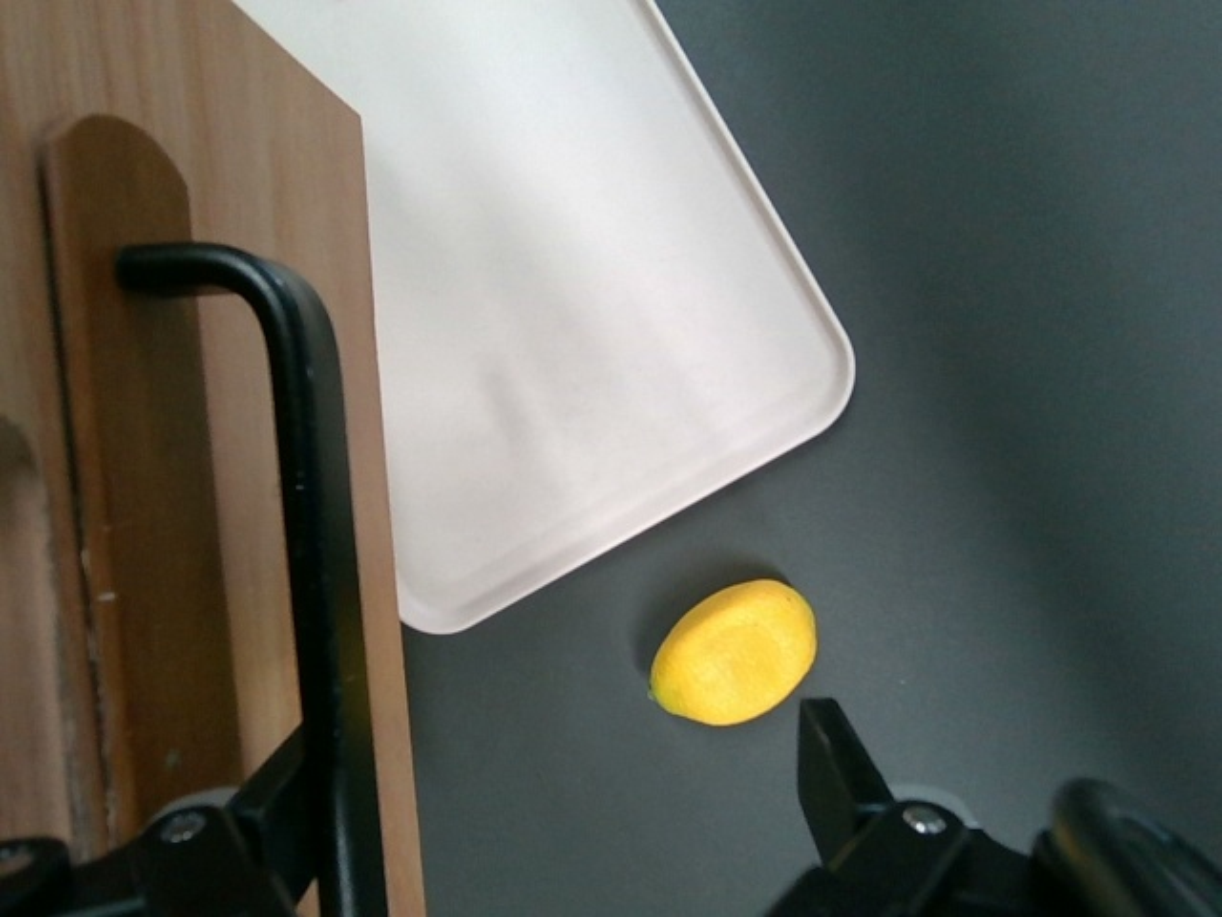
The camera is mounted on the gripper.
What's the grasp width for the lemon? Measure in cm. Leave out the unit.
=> 8.2
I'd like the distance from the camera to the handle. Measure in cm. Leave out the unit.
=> 11.6
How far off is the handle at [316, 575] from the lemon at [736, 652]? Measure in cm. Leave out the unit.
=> 25.4
